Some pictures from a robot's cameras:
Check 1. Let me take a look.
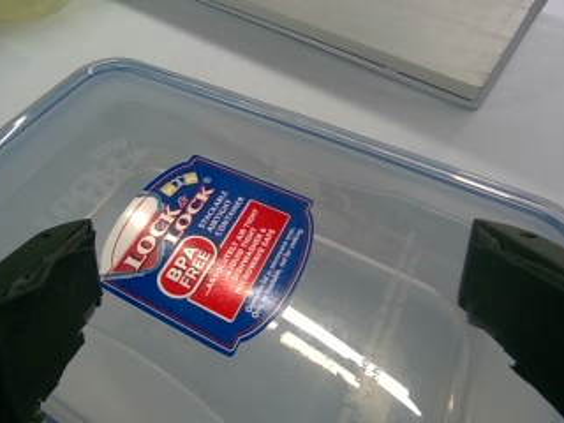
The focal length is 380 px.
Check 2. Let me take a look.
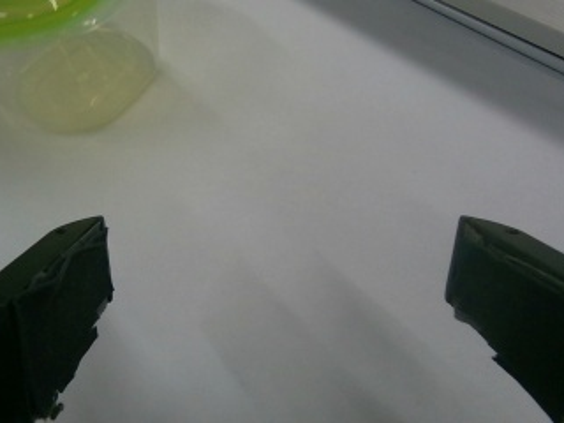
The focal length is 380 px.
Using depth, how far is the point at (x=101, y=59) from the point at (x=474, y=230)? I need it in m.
0.19 metres
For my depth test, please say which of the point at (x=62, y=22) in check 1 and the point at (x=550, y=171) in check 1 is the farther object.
the point at (x=62, y=22) in check 1
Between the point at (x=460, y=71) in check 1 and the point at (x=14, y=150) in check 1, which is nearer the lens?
the point at (x=14, y=150) in check 1
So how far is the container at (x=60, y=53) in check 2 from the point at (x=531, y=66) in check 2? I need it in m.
0.24 metres
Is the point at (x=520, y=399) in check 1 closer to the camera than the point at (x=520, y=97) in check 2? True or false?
true
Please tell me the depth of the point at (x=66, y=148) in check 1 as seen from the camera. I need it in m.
0.22 metres
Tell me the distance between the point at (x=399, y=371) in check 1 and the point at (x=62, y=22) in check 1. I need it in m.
0.35 metres
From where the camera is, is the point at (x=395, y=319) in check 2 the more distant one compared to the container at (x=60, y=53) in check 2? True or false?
false
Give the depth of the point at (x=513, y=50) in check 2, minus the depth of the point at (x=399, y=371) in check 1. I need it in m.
0.03 metres
